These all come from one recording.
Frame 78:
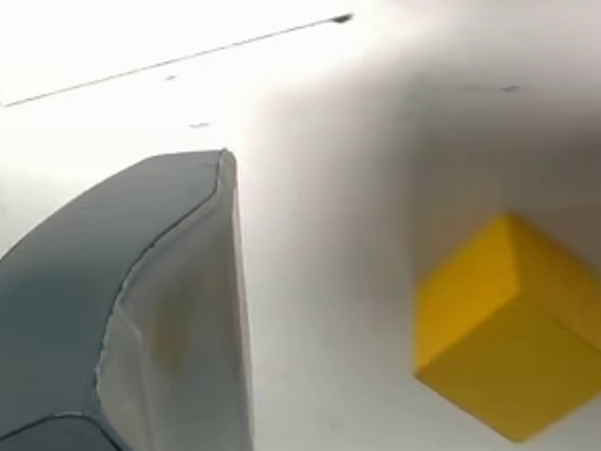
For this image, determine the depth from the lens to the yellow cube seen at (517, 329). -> 21.1 cm
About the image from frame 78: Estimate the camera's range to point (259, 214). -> 25.1 cm
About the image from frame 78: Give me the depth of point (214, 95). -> 23.0 cm
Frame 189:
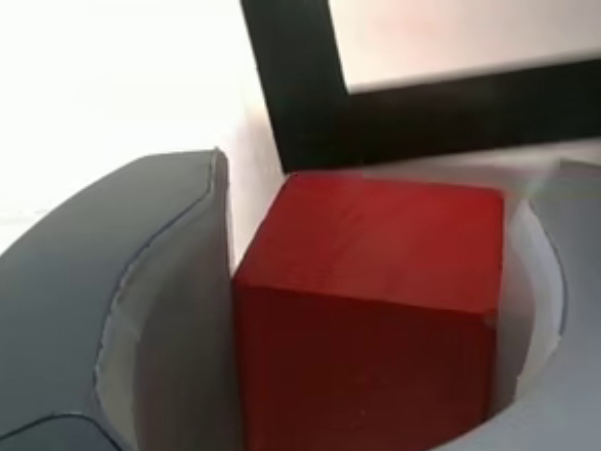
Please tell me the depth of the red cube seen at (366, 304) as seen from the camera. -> 12.3 cm
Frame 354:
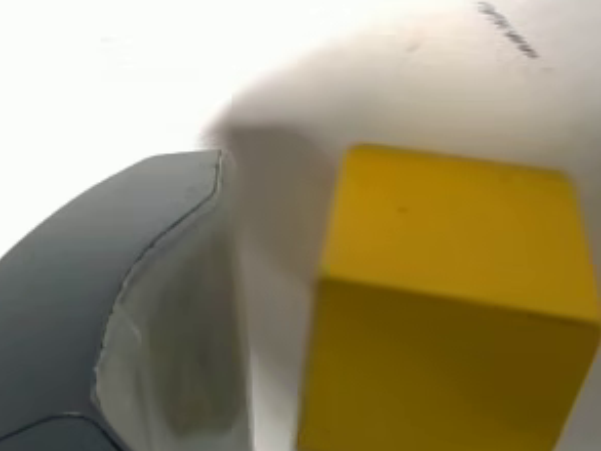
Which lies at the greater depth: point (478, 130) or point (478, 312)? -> Point (478, 130)
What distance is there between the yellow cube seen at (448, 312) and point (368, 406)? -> 2.3 cm
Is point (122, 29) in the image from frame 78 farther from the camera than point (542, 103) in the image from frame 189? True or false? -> True
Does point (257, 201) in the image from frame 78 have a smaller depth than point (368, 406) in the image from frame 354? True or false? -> False
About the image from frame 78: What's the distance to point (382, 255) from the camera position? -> 25.3 cm
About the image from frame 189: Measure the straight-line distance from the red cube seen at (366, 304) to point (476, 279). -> 1.8 cm
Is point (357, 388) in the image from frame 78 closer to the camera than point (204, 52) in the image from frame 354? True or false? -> False
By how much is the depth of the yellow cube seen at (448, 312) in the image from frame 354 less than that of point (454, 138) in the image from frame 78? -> 11.4 cm
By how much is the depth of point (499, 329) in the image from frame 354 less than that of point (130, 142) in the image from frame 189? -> 7.3 cm
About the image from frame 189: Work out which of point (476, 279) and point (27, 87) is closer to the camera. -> Point (476, 279)
